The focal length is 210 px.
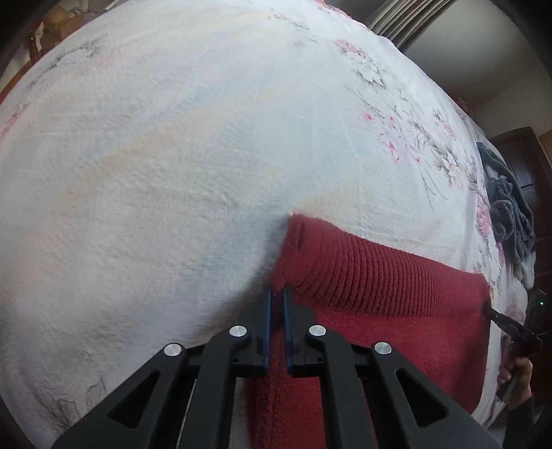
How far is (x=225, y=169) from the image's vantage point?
0.134 metres

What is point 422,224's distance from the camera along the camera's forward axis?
8.91 inches

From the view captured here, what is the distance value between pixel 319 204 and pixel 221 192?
7.4 centimetres

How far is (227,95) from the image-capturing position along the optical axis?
0.512ft

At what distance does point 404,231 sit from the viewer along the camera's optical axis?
203 millimetres

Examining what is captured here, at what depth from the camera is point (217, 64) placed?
165 mm

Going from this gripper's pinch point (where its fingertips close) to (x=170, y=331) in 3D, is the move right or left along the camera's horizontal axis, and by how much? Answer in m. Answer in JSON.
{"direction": "left", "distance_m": 0.054}

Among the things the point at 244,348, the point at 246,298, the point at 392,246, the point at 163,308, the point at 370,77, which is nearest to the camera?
the point at 244,348

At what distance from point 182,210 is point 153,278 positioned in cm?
4.3

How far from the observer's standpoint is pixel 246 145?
14.7 centimetres

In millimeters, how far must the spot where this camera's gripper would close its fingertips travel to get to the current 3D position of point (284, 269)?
16

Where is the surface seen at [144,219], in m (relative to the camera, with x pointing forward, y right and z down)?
(0.103, -0.074, -0.009)

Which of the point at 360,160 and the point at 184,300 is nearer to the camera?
the point at 184,300

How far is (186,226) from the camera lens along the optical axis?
0.112 m

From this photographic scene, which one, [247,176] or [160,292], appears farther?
[247,176]

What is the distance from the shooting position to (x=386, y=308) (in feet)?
0.481

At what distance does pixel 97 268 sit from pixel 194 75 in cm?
18.3

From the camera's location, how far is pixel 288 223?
0.142m

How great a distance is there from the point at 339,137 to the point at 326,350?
8.09 inches

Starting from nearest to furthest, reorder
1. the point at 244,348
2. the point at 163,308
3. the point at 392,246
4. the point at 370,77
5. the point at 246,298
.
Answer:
1. the point at 244,348
2. the point at 163,308
3. the point at 246,298
4. the point at 392,246
5. the point at 370,77

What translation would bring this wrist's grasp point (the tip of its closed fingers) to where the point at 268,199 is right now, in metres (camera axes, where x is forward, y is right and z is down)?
(0.011, -0.005, -0.059)

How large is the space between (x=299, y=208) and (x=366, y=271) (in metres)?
0.067

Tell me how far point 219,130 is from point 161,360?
0.490 feet

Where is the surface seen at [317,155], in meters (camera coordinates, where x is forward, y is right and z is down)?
(0.177, 0.037, -0.071)

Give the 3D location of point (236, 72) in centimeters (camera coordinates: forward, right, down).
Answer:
(17.1, -4.1, -17.0)

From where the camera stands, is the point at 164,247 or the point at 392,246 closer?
the point at 164,247

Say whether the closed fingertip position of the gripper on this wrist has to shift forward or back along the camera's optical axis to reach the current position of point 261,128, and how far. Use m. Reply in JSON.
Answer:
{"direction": "forward", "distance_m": 0.029}
